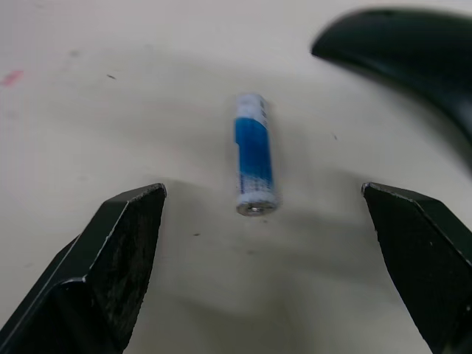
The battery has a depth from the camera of 9.3 cm.
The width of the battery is 1.1 cm.
